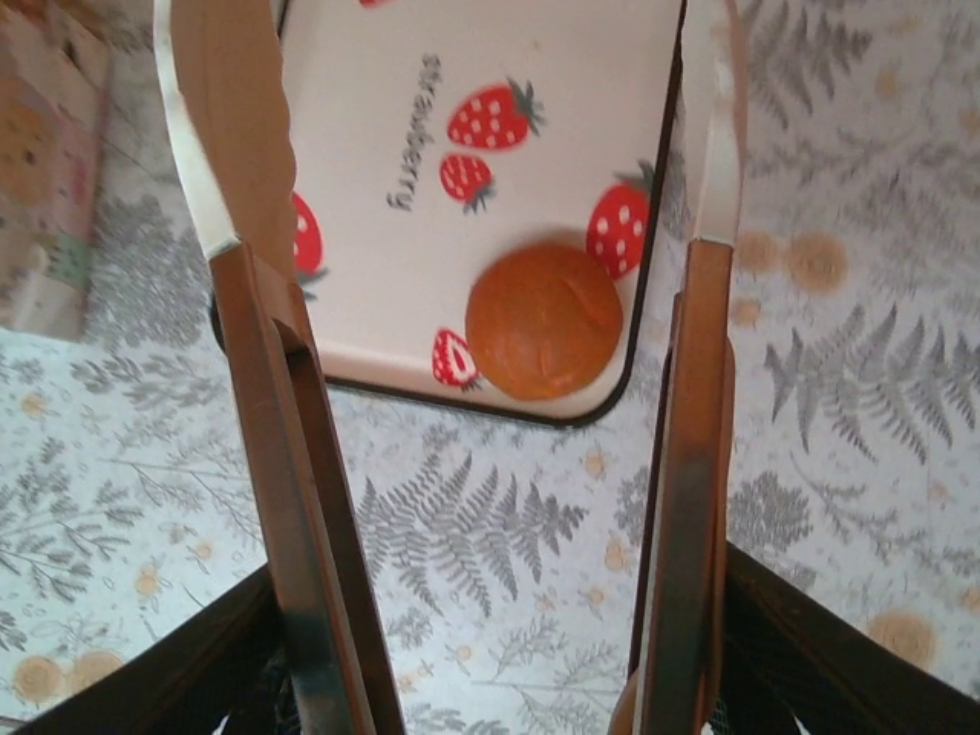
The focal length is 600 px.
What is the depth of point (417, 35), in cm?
40.2
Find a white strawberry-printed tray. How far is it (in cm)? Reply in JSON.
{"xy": [467, 129], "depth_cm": 39.4}
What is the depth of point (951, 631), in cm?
35.7
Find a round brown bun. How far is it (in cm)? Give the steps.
Position in the image: (542, 310)
Opposite edges: (469, 346), (617, 297)
Size in pixels = √((617 - 469)² + (346 - 297)²) = 156 px
True size ≈ 9.0 cm
Distance = focal length · true size / size in pixels = 600 · 9.0 / 156 = 34.6 cm
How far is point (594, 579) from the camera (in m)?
0.37
